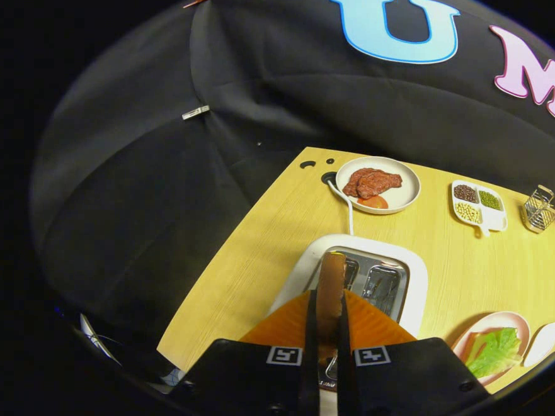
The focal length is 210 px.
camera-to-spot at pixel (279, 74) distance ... 51.1 cm
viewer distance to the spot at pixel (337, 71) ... 42.3 cm
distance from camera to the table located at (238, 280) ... 37.0 cm
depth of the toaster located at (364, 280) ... 15.7 cm
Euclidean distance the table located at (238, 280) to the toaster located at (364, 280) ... 27.5 cm
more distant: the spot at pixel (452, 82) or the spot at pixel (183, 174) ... the spot at pixel (183, 174)
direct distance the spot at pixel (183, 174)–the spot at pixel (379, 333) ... 75.1 cm
